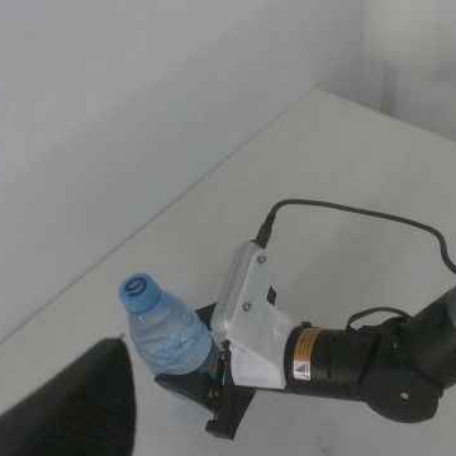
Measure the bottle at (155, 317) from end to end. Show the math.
Actual size ≈ 9.9 cm
Opposite edges: (128, 278), (193, 370)
Size in the image = √((193 − 128)² + (370 − 278)²) = 113 px
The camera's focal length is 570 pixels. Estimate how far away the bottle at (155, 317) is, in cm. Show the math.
Depth = focal length × actual size ÷ size in the image = 570 × 9.9 ÷ 113 = 49.9 cm
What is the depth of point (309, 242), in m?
0.727
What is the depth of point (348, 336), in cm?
45.4
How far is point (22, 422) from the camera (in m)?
0.085
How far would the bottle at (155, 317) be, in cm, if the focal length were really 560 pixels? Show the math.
Depth = focal length × actual size ÷ size in the image = 560 × 9.9 ÷ 113 = 49.1 cm
